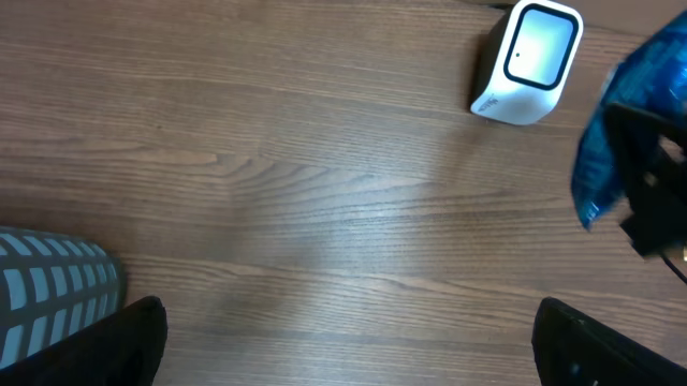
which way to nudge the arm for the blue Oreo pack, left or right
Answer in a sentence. Relative to the end effector, the blue Oreo pack falls on the right.
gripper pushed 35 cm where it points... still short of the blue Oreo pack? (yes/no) no
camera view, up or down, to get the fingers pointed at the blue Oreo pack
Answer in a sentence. In the wrist camera frame, the gripper points at the blue Oreo pack by going up.
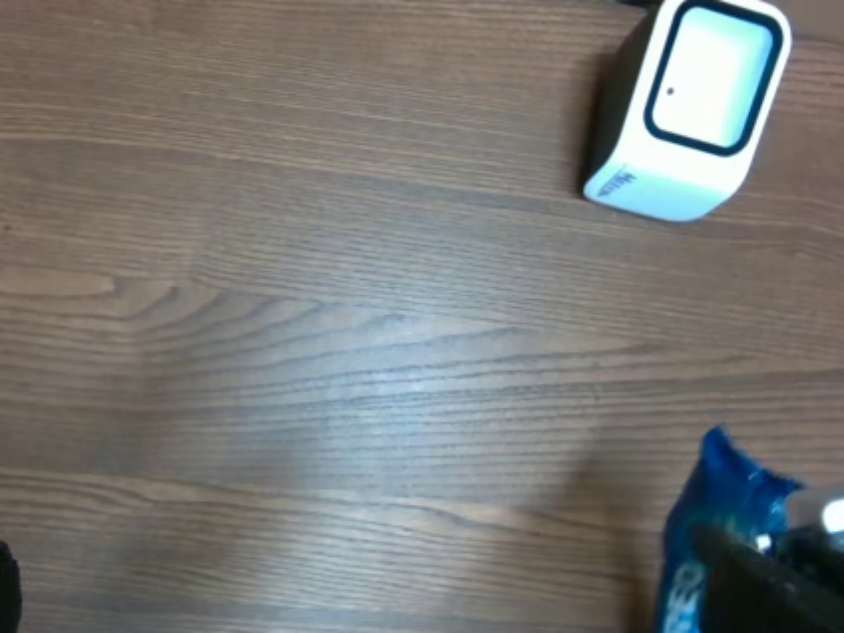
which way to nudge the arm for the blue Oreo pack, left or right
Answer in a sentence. Relative to the end effector, the blue Oreo pack falls on the right.
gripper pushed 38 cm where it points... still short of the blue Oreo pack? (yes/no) no
